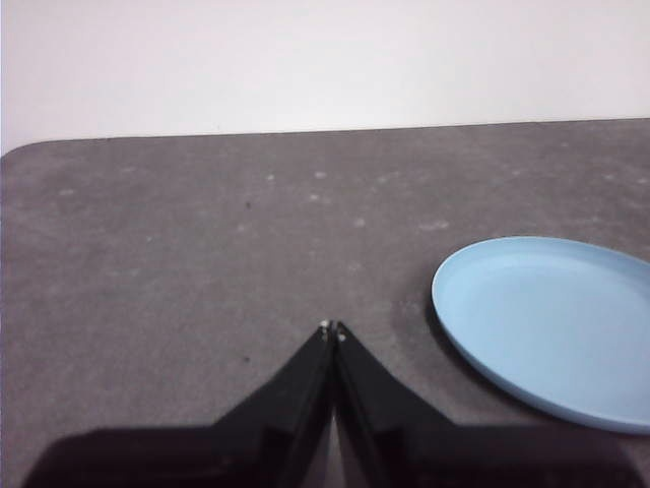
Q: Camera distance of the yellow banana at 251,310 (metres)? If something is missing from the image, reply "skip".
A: skip
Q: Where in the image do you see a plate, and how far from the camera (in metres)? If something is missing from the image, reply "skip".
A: 555,325, 0.342 metres
